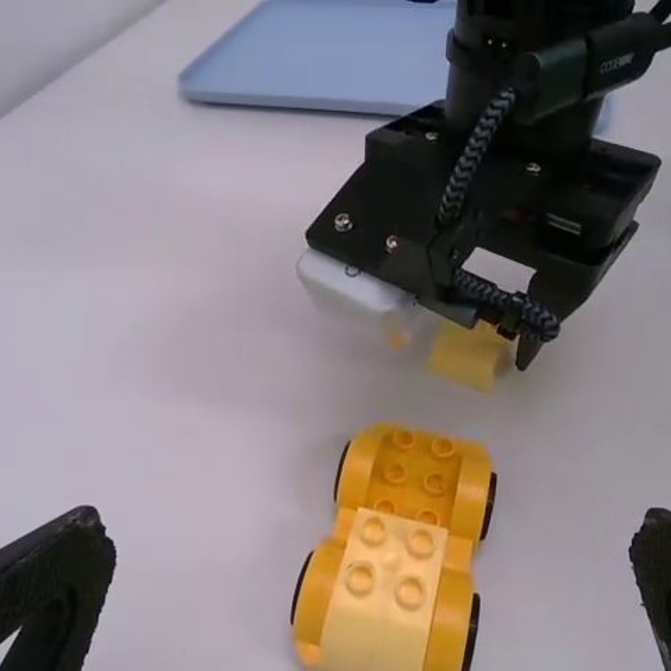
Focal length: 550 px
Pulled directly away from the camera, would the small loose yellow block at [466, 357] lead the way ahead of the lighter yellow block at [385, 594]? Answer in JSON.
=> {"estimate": "yes"}
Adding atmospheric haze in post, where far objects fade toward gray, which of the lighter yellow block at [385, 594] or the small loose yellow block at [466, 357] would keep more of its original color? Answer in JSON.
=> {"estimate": "the lighter yellow block"}
